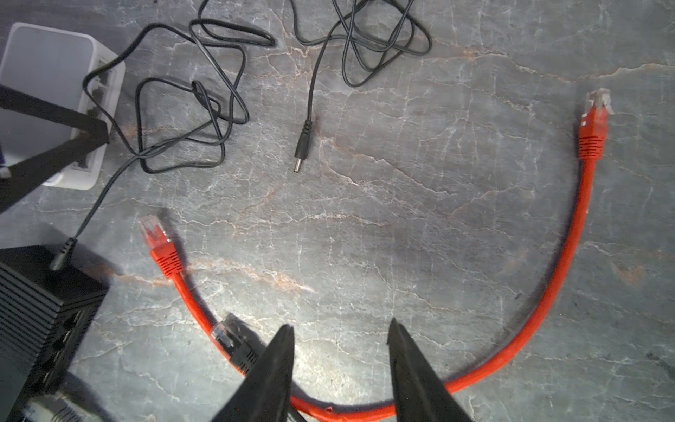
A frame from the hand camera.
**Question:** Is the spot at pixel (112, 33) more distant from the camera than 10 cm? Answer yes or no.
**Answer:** Yes.

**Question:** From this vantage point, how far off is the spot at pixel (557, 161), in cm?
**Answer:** 16.9 cm.

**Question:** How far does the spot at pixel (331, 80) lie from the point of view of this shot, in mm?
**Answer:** 180 mm.

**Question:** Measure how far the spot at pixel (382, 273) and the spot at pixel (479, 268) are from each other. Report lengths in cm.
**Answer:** 6.7 cm.

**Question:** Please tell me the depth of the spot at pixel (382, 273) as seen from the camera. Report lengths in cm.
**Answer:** 16.9 cm.

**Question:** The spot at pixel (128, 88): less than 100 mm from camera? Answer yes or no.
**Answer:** No.

